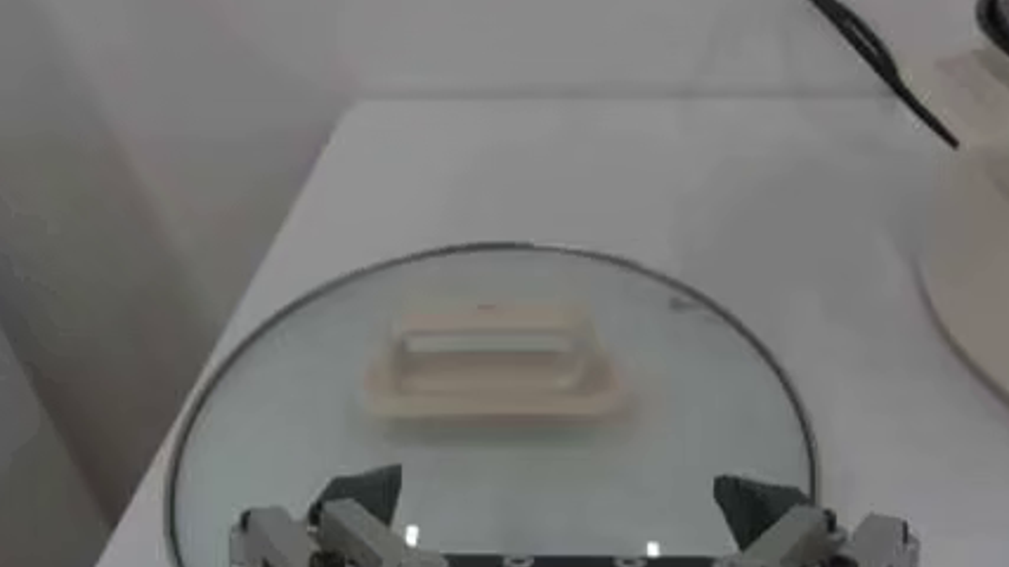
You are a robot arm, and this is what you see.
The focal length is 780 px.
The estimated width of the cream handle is 0.05 m.
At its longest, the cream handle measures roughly 0.10 m.
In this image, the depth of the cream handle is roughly 0.33 m.
